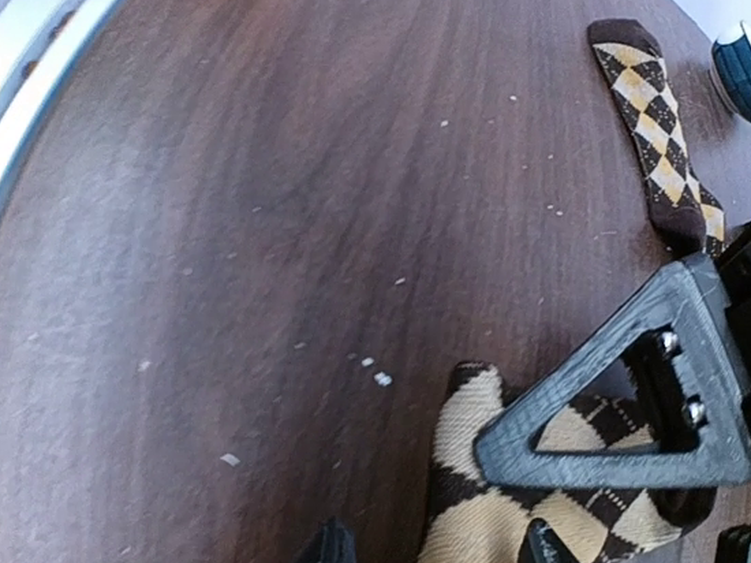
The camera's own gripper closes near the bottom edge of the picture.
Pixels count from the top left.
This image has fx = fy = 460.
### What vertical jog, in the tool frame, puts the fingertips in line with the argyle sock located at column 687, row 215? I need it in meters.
0.034 meters up

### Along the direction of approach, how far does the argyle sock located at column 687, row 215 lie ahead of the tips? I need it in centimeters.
16.9 centimeters

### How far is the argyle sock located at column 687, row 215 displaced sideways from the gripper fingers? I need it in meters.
0.145 meters to the right

